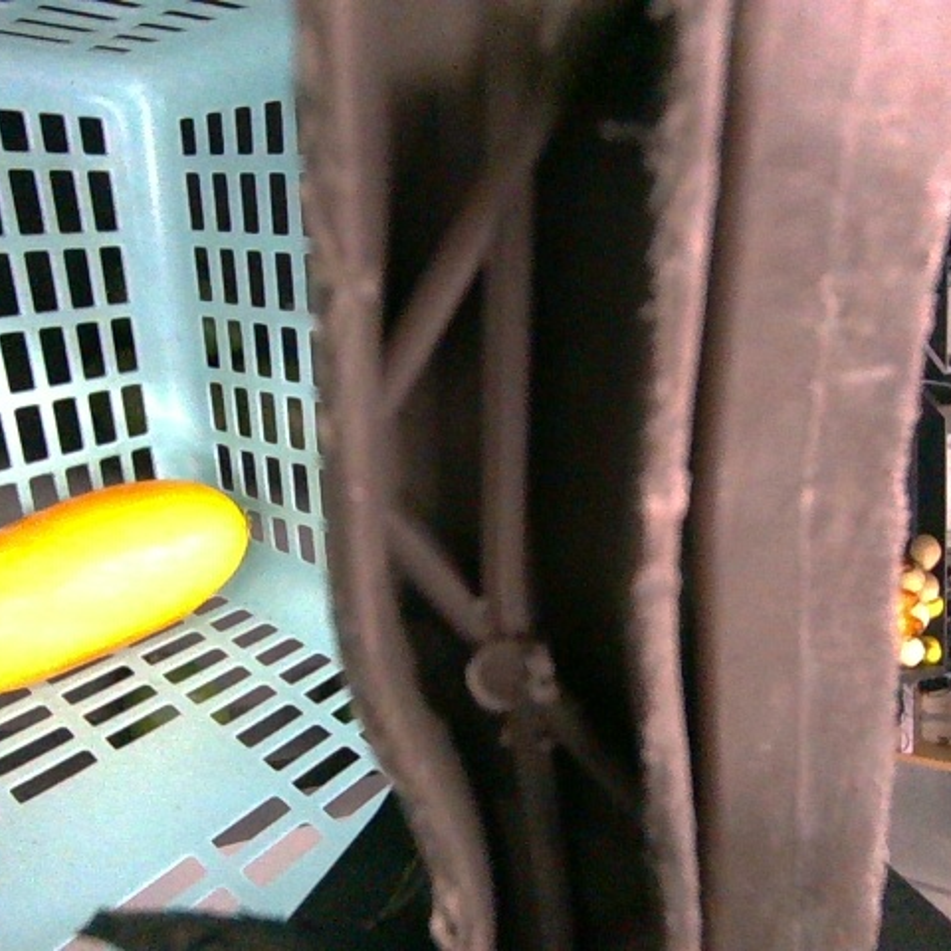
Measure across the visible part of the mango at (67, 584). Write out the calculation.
Actual size ≈ 5.6 cm
Endpoints: (36, 511), (99, 657)
Size in pixels = √((99 − 36)² + (657 − 511)²) = 159 px
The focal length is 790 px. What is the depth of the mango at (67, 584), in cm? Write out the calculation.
Distance = focal length × actual size / size in pixels = 790 × 5.6 / 159 = 27.8 cm
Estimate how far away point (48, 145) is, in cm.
27.7
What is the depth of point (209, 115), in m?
0.282
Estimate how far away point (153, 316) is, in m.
0.315
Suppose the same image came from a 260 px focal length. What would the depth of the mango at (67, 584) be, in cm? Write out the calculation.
Distance = focal length × actual size / size in pixels = 260 × 5.6 / 159 = 9.2 cm
